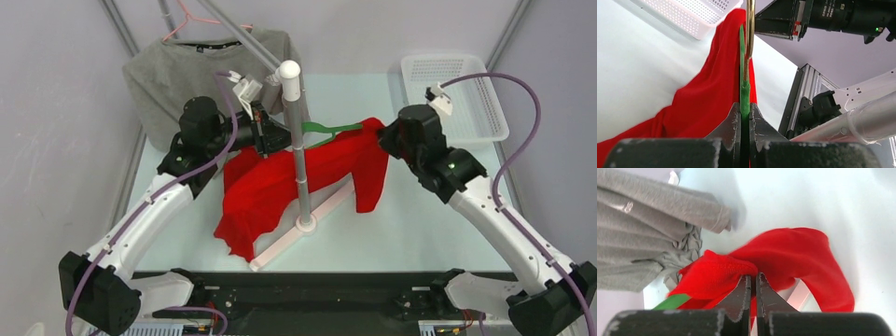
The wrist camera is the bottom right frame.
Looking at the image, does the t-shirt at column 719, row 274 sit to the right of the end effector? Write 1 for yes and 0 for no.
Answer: 0
